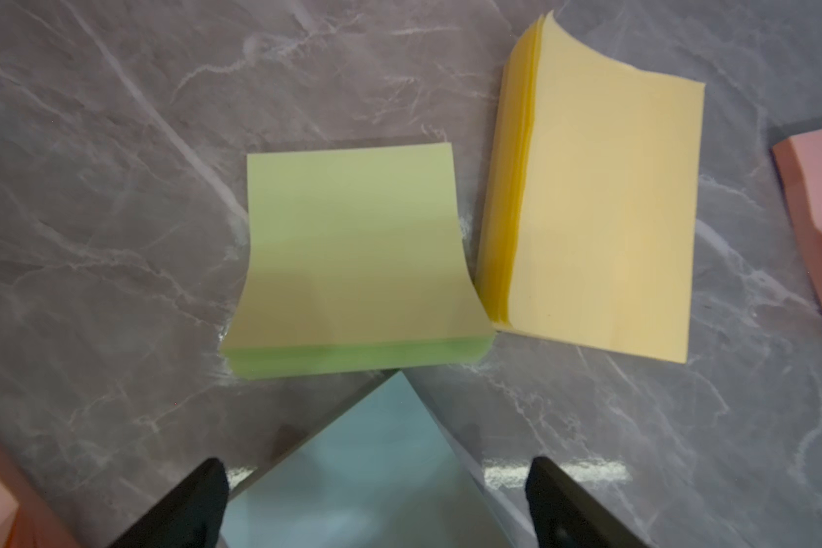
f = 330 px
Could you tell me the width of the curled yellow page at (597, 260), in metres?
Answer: 0.079 m
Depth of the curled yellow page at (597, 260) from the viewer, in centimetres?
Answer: 11.6 cm
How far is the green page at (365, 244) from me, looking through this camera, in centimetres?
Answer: 11.9 cm
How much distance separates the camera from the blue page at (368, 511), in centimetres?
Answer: 10.8 cm
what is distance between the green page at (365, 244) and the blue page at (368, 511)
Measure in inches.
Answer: 3.3 in
